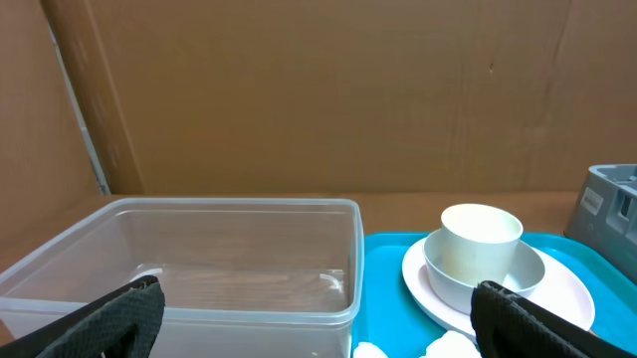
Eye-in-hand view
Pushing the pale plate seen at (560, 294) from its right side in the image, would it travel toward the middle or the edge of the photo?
The middle
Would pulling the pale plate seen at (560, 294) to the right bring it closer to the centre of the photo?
No
